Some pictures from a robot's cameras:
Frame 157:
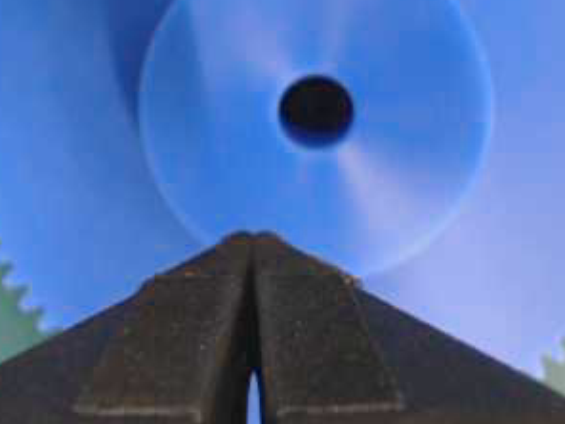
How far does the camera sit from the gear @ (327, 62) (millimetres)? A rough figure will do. The gear @ (327, 62) is at a depth of 199 mm.
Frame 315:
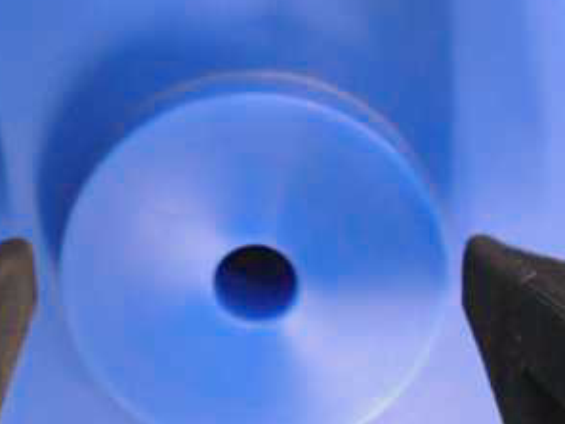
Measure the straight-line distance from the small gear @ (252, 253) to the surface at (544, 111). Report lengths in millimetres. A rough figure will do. The distance separating the small gear @ (252, 253) and the surface at (544, 111) is roughly 49 mm.
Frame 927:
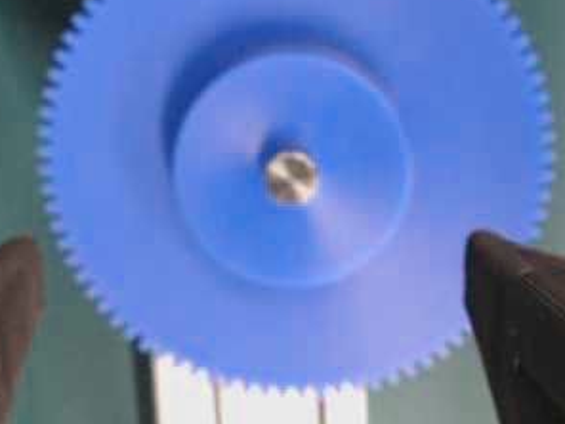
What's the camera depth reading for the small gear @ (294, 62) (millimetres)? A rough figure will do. The depth at the small gear @ (294, 62) is 279 mm.
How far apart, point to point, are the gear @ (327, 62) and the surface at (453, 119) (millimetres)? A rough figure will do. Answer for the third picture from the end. As the crow flies, the gear @ (327, 62) to the surface at (453, 119) is 23 mm.
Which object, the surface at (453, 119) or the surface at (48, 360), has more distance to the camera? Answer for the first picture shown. Of the surface at (453, 119) and the surface at (48, 360), the more remote from the camera is the surface at (453, 119).
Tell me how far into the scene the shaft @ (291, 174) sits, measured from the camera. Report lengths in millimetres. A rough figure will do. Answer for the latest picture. The estimated depth of the shaft @ (291, 174) from the camera is 281 mm.
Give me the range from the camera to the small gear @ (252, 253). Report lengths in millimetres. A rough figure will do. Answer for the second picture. From the lens, the small gear @ (252, 253) is about 189 mm away.
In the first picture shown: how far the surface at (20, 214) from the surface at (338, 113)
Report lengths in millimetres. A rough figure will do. The direct distance between the surface at (20, 214) and the surface at (338, 113) works out to 60 mm.
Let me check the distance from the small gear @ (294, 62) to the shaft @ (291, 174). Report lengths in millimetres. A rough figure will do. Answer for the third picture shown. Between the small gear @ (294, 62) and the shaft @ (291, 174), the distance is 26 mm.
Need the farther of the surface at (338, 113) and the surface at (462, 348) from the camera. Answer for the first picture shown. As for the surface at (338, 113) and the surface at (462, 348), the farther away is the surface at (338, 113).
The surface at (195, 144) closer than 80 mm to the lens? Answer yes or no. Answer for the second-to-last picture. no
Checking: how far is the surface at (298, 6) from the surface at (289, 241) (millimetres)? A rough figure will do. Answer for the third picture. A string stretched from the surface at (298, 6) to the surface at (289, 241) would measure 56 mm.
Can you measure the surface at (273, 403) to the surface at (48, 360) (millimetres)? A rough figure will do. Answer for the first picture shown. Taking depth into account, the surface at (273, 403) and the surface at (48, 360) are 22 mm apart.
